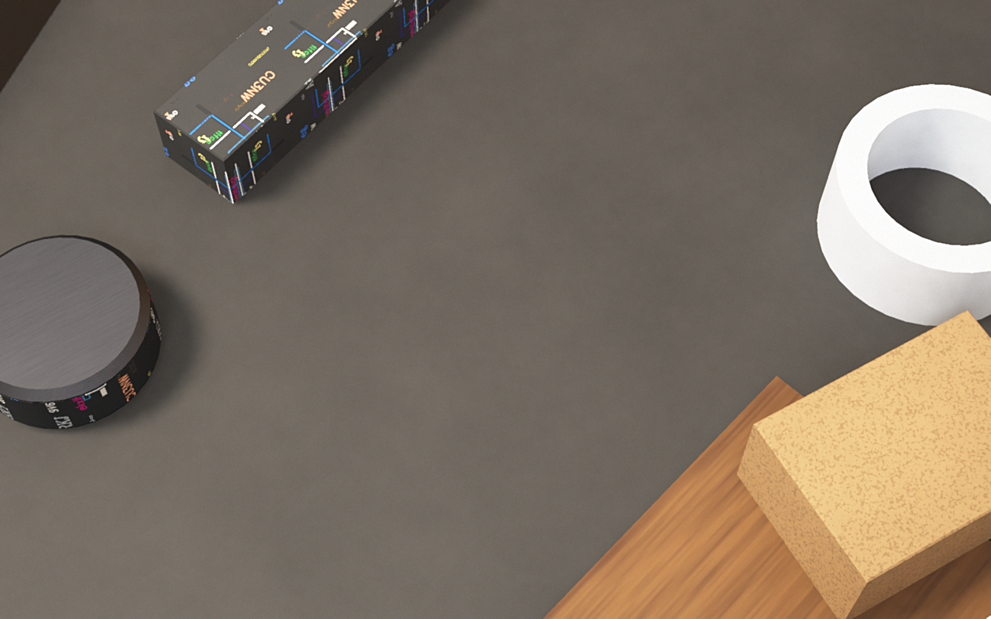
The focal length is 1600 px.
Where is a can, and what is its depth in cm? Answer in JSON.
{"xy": [73, 331], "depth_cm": 70.0}
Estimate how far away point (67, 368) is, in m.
0.691
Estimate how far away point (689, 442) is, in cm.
71.5
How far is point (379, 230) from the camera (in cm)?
76.9
